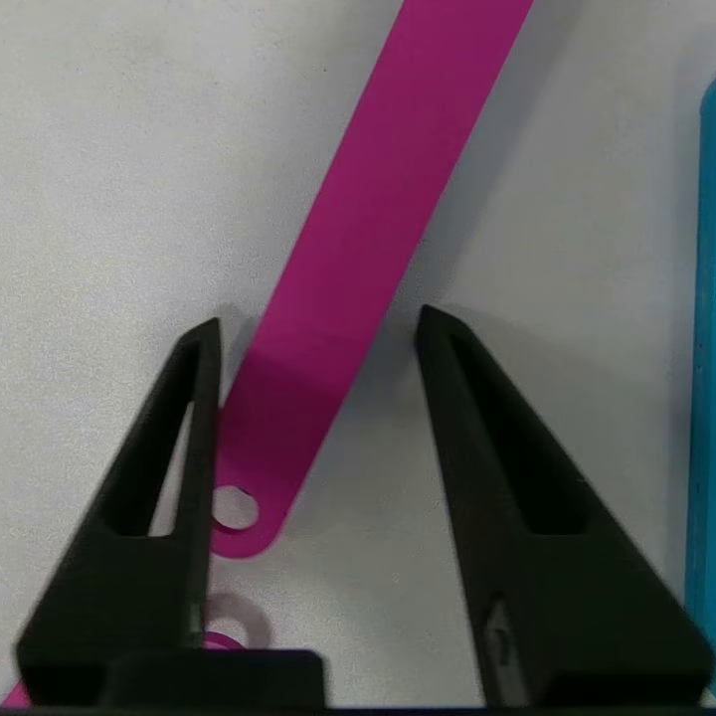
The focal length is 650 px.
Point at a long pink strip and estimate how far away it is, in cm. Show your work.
Pixel: (451, 36)
Edge pixels: (296, 240), (395, 287)
Size in pixels = sqrt((395 - 296)^2 + (287 - 240)^2) = 110 px
Actual size: about 2.2 cm
Distance from the camera = focal length * actual size / size in pixels = 650 * 2.2 / 110 = 13.0 cm
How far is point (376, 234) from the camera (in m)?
0.13
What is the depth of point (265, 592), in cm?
13.6
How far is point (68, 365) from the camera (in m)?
0.14
